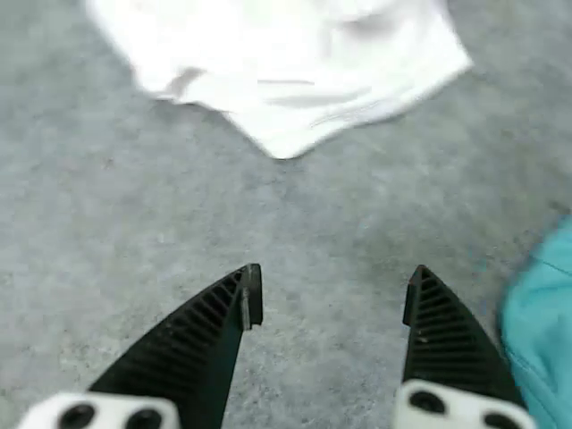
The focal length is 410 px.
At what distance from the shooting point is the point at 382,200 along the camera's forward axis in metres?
0.19

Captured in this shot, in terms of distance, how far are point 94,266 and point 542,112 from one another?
8.66 inches

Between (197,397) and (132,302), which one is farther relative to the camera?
(132,302)

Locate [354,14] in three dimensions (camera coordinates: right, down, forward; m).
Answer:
(0.035, -0.086, 0.179)

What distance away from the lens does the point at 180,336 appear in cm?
9.7

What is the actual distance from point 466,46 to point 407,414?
16.6 centimetres

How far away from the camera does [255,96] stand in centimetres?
18.4

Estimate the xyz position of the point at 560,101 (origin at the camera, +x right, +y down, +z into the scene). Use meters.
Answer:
(0.128, -0.049, 0.183)

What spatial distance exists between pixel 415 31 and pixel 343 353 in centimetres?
15.2

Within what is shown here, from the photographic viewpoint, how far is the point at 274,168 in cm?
18.9

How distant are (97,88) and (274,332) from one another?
0.464 feet

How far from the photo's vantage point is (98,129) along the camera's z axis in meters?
0.19

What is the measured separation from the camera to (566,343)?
0.547ft

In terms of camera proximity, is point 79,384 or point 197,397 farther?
point 79,384

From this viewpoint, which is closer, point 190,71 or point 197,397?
point 197,397

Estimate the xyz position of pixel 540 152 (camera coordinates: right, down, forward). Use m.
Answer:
(0.121, -0.026, 0.186)

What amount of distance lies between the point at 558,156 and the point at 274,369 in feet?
0.54

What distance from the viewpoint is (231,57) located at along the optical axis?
18.2cm

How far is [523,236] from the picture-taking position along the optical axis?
0.19 m

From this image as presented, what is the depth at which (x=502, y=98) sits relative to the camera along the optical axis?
18.3 centimetres

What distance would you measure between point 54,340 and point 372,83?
19.7 centimetres
